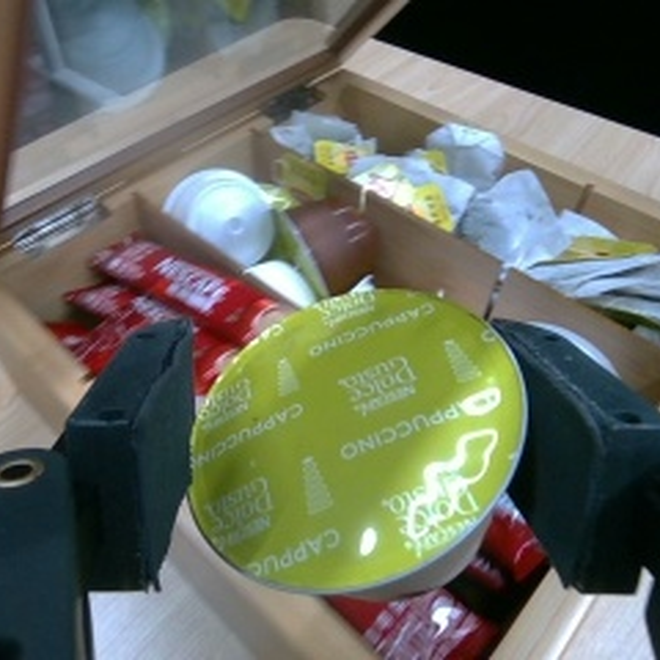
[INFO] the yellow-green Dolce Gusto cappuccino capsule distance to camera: 2.9 inches.
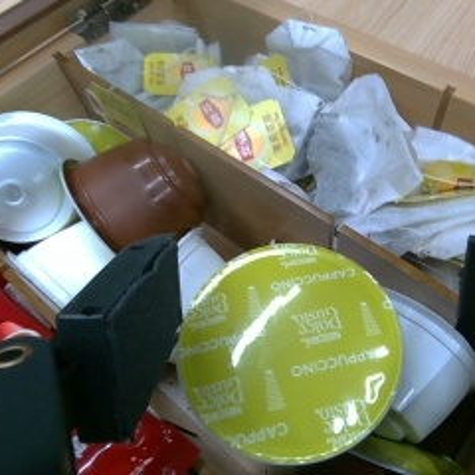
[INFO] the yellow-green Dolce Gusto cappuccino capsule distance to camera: 3.8 inches.
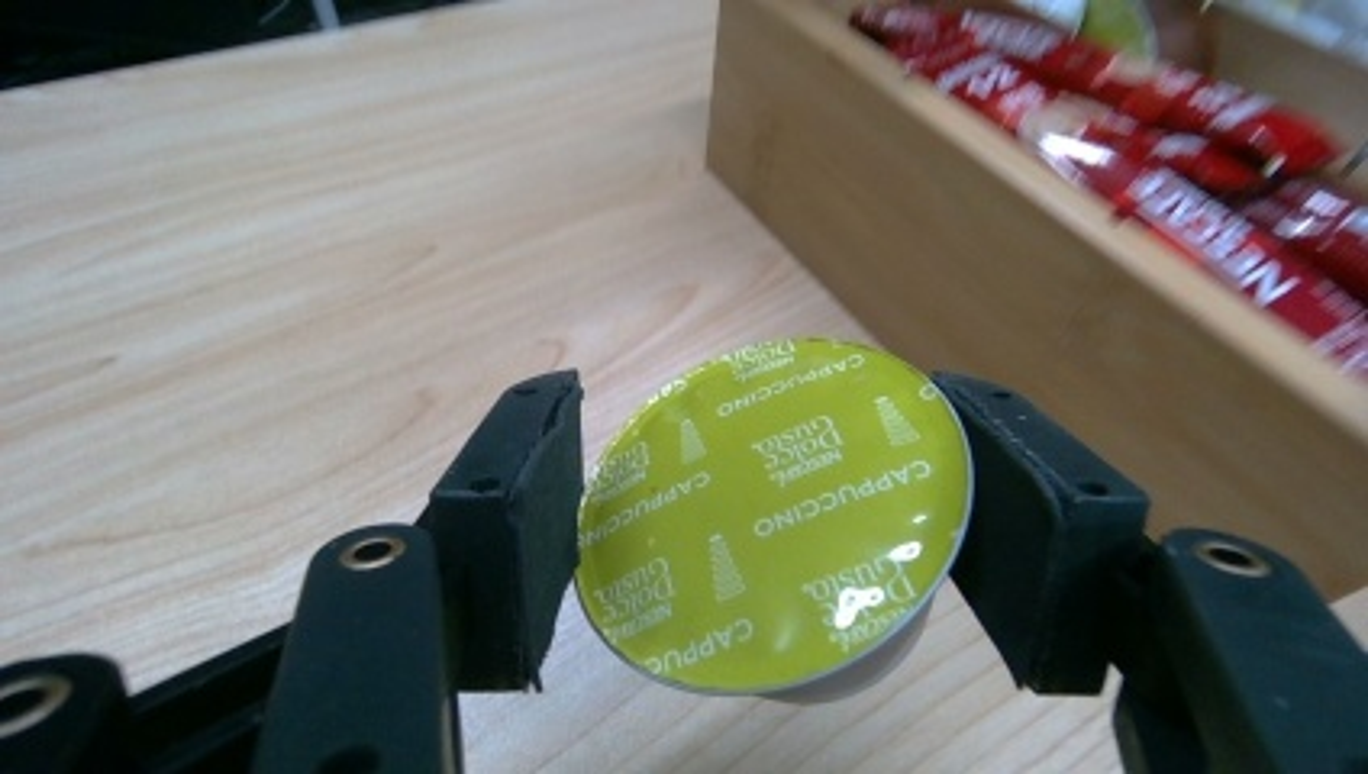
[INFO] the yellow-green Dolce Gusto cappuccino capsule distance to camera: 2.9 inches.
